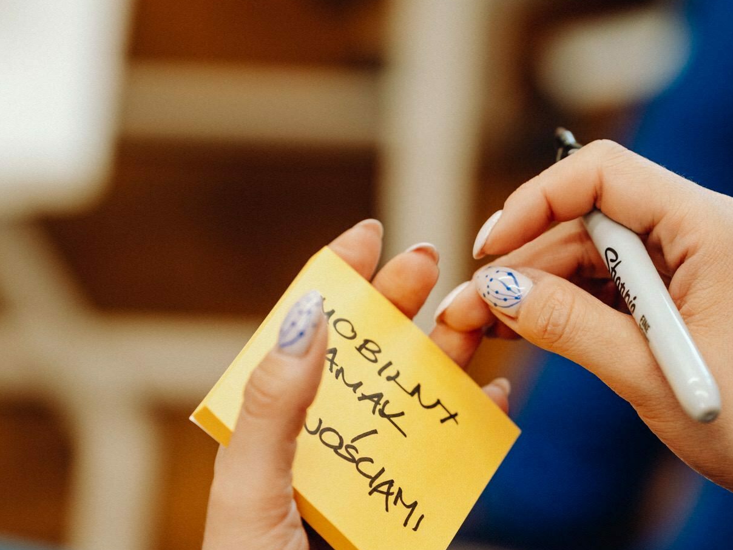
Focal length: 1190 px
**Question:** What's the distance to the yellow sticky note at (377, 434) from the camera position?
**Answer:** 12.8 in

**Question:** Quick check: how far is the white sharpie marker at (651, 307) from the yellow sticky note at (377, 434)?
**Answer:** 3.3 in

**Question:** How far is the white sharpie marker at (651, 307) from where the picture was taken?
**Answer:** 11.8 in

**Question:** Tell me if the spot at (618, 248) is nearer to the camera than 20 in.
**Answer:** Yes

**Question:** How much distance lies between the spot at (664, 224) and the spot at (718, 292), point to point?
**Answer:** 0.9 in

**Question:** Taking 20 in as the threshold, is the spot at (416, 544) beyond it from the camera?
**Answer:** No

